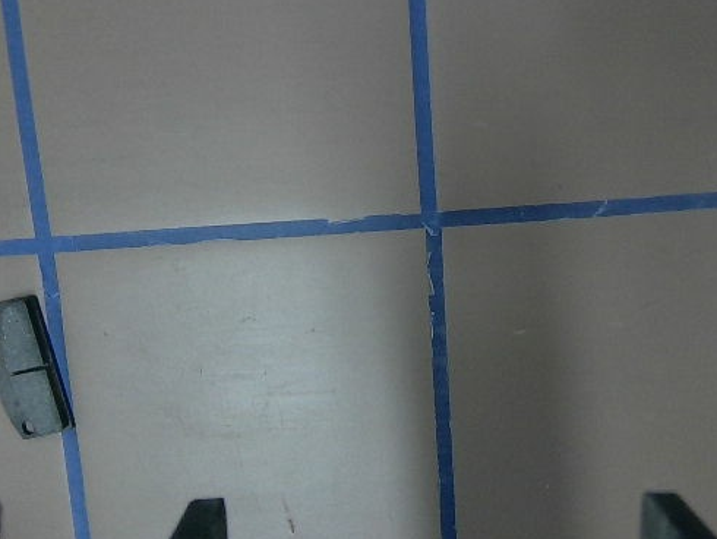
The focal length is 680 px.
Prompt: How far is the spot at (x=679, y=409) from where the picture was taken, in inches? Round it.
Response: It's roughly 17in from the lens.

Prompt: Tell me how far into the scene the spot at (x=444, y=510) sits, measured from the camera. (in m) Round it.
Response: It's 0.44m away.

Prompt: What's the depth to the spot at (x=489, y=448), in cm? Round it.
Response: I'd say 44cm.

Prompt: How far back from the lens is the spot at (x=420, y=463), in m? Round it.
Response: Somewhere near 0.44m.

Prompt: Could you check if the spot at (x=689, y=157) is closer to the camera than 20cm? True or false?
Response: false

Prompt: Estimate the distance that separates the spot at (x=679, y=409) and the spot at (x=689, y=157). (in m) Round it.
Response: Estimated: 0.16m.

